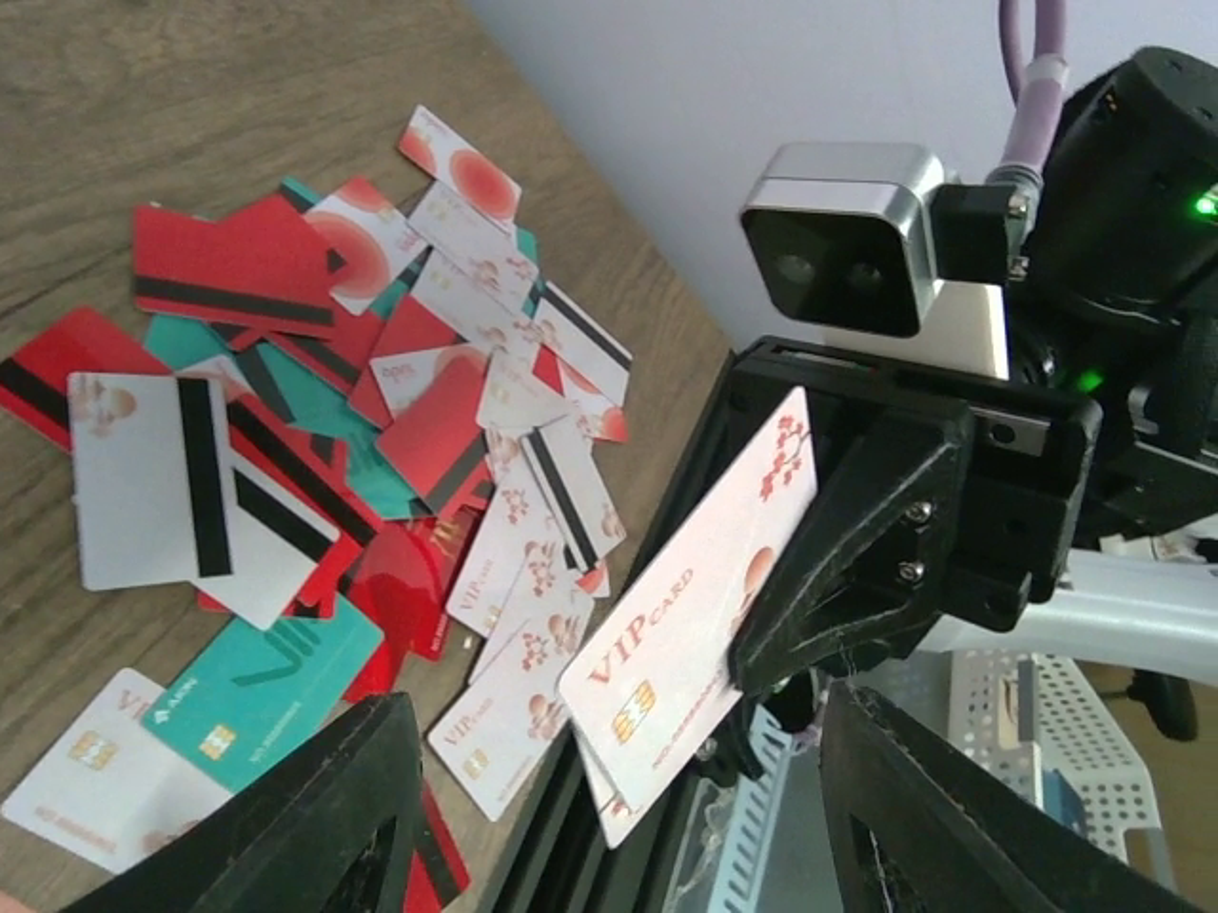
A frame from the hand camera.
Please tell me how long the white card seen at (x=149, y=436) is. Measure in centimeters.
8.5 centimeters.

In this picture, how far from the camera is the white card seen at (x=149, y=436), in centimeters?
29.5 centimeters.

